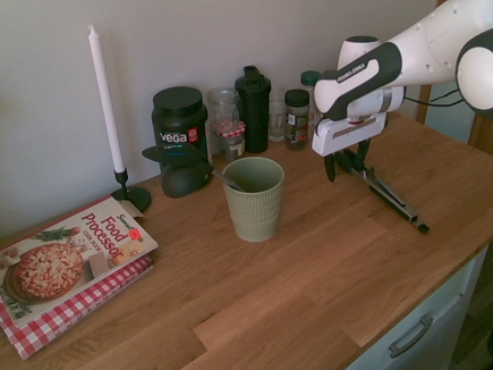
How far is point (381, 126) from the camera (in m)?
1.063
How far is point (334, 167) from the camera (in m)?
1.047
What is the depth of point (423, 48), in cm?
64.2
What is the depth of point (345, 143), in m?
1.016
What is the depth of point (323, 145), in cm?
97.9
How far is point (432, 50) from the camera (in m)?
0.621
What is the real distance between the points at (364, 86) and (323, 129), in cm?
24.4
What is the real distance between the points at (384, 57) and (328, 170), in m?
0.435
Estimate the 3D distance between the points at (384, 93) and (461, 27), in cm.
28.3
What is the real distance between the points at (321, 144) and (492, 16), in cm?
49.6
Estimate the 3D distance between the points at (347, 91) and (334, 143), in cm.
23.8
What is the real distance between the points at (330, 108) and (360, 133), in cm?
23.0
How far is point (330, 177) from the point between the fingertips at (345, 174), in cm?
5.1
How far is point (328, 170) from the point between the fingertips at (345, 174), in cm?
6.0
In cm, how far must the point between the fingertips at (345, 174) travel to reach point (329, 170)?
6.2
